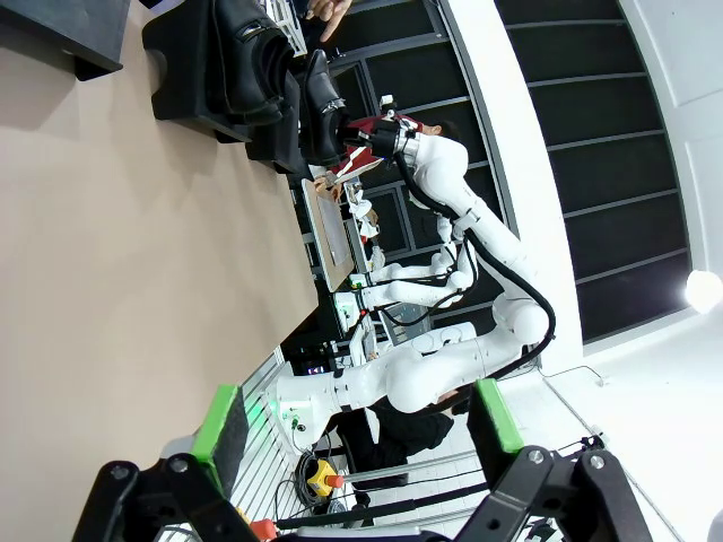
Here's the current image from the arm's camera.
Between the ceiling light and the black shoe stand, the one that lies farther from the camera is the ceiling light.
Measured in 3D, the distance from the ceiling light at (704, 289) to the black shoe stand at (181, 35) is 487 centimeters.
